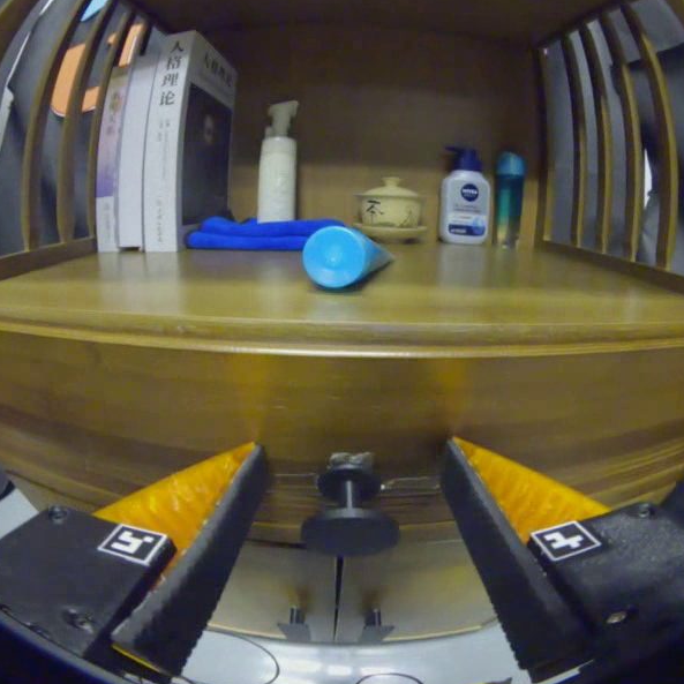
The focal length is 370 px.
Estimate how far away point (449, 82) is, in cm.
40.4
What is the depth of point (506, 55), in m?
0.383
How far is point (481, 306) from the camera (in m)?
0.156
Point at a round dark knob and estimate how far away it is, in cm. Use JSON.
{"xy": [350, 512], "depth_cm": 10.3}
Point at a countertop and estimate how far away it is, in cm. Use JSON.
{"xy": [345, 303], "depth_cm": 15.5}
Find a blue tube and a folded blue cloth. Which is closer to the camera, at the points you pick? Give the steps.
Blue tube: pixel (345, 256), depth ≈ 17.1 cm
Folded blue cloth: pixel (258, 231), depth ≈ 33.1 cm
Depths: 17.1 < 33.1
Closer to the camera: blue tube
